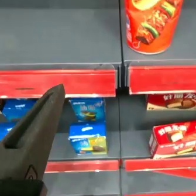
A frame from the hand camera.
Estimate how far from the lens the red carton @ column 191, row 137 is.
Around 484 millimeters
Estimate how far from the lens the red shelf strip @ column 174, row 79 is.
Around 253 millimeters
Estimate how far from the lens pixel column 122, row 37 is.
Around 287 millimeters
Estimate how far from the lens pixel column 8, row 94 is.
Around 291 millimeters
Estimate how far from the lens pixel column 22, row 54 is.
Around 285 millimeters
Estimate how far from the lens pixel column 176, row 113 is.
Around 629 millimeters
